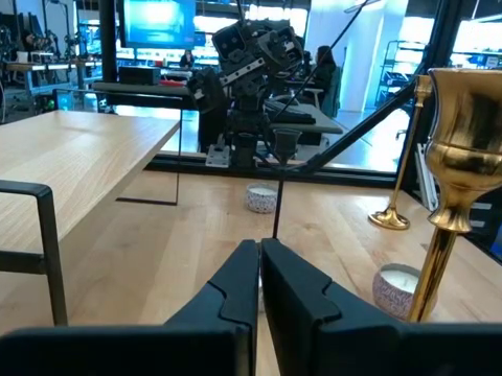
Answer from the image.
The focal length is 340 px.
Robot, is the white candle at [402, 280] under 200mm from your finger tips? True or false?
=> false
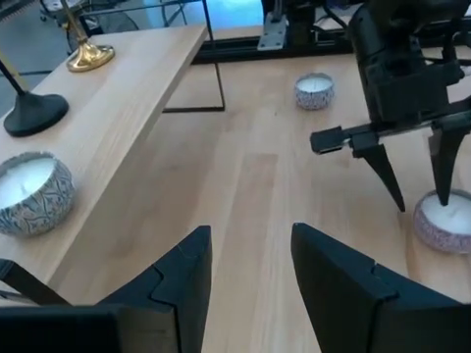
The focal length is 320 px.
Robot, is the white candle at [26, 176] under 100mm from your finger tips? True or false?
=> false
